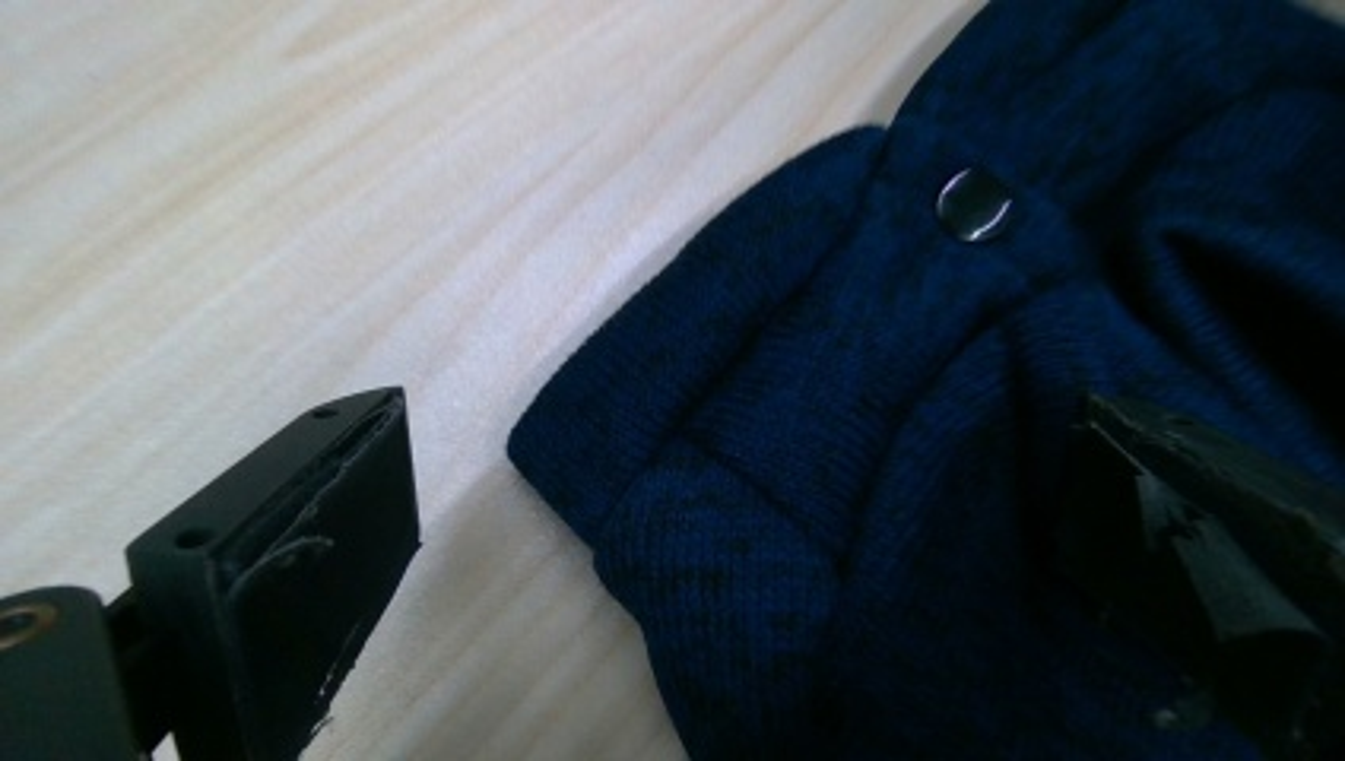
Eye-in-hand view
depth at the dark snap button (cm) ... 10.4
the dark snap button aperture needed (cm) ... 1.1
